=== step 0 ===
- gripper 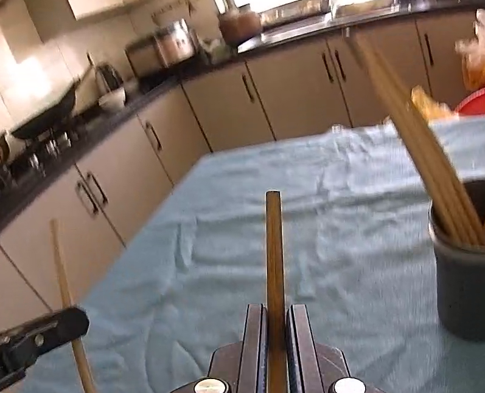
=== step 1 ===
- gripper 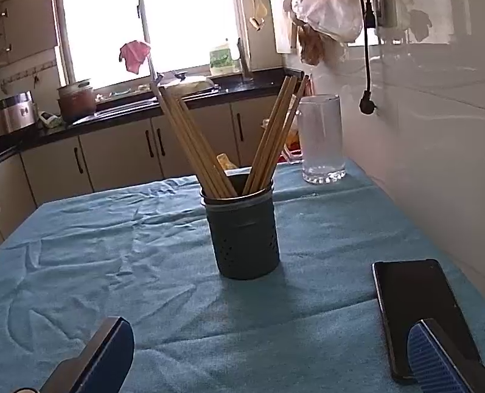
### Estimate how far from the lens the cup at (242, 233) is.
0.39 m.

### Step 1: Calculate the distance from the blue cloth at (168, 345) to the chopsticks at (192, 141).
0.23 m.

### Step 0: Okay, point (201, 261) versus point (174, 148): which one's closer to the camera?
Point (201, 261).

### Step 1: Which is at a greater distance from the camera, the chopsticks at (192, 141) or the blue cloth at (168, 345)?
The chopsticks.

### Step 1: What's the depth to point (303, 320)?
0.33 m.

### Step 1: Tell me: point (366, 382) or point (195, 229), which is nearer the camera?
Point (366, 382).

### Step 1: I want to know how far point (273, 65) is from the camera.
2.05 m.

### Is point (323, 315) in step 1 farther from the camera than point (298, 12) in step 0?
No.

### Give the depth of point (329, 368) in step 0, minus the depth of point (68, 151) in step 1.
-1.58 m.

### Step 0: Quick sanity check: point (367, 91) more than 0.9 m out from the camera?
Yes.

